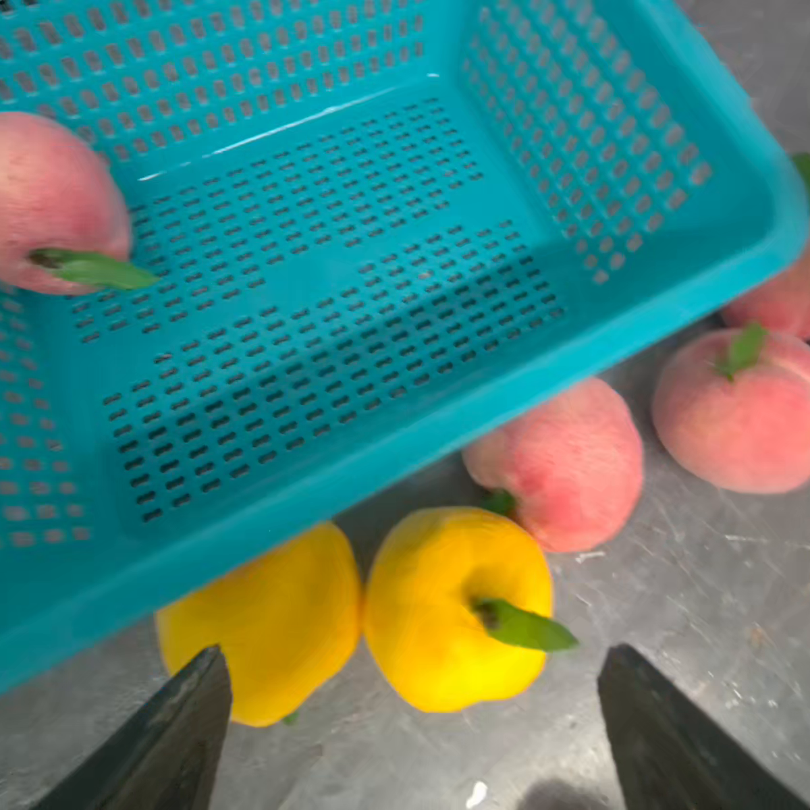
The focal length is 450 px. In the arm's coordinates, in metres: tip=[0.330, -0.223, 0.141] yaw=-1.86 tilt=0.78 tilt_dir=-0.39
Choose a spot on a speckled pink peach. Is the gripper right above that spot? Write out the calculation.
Speckled pink peach: pixel (563, 457)
Going straight down, the gripper lands at: (395, 623)
Error right in the image: about 0.065 m
Error up in the image: about 0.056 m
Image right, in the arm's axes = (cos(yaw), sin(yaw)) = (cos(-1.86), sin(-1.86)) = (-0.285, -0.958)
Image up, in the arm's axes = (-sin(yaw), cos(yaw)) = (0.958, -0.285)
Move = error right * image right + error up * image up = 0.065 * (-0.285, -0.958) + 0.056 * (0.958, -0.285) = (0.035, -0.078) m
Target = tip + move = (0.330, -0.223) + (0.035, -0.078) = (0.365, -0.301) m
Distance to move = sqrt(0.035^2 + (-0.078)^2) = 0.085 m
Lined up (within 0.02 m)? 0.085 >= 0.02, so no
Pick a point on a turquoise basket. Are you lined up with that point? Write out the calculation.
Turquoise basket: pixel (442, 198)
Going straight down, the gripper lands at: (395, 623)
Error right in the image: about 0.031 m
Error up in the image: about 0.224 m
Image right, in the arm's axes = (cos(yaw), sin(yaw)) = (cos(-1.86), sin(-1.86)) = (-0.285, -0.958)
Image up, in the arm's axes = (-sin(yaw), cos(yaw)) = (0.958, -0.285)
Move = error right * image right + error up * image up = 0.031 * (-0.285, -0.958) + 0.224 * (0.958, -0.285) = (0.206, -0.094) m
Target = tip + move = (0.330, -0.223) + (0.206, -0.094) = (0.536, -0.317) m
Distance to move = sqrt(0.206^2 + (-0.094)^2) = 0.226 m
Lined up (within 0.02 m)? 0.226 >= 0.02, so no
